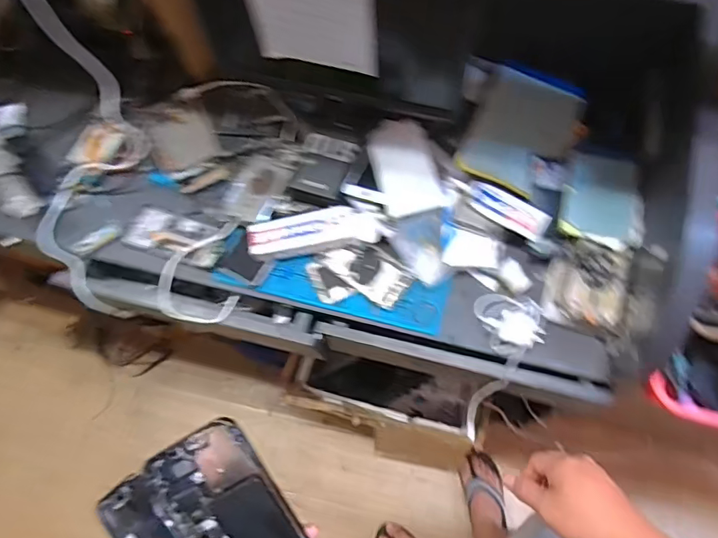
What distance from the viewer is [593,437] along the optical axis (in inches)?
55.80

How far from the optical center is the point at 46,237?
0.829 meters

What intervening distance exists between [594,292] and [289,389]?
2.541 feet

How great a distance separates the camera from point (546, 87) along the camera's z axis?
75.9 centimetres

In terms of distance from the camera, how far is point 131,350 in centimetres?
150.0

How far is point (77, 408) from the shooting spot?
1.500m

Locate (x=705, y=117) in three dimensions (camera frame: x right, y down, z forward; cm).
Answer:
(41.1, -18.0, 56.2)

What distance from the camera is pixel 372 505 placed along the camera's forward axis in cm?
136.8

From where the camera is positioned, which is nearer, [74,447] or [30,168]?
[30,168]

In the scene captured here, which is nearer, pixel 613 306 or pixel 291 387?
pixel 613 306

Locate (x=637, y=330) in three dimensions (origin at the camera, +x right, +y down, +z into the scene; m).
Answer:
(0.353, 0.078, 0.608)

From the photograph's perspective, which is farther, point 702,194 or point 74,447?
point 74,447

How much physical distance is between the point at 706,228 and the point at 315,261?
514 mm

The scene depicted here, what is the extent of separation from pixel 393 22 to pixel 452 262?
0.418 metres

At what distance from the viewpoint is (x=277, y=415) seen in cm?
144.0

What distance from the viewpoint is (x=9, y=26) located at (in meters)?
0.918

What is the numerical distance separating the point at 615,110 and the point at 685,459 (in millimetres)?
988

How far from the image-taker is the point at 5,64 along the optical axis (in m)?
0.929

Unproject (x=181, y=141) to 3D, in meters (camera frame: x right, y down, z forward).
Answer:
(-0.284, -0.206, 0.841)

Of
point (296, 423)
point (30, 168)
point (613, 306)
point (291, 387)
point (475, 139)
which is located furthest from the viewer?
point (296, 423)

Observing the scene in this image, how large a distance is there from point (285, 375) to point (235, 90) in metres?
0.651

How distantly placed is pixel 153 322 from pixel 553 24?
127.3cm

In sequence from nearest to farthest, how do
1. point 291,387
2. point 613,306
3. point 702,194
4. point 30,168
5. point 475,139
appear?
point 702,194
point 613,306
point 475,139
point 30,168
point 291,387
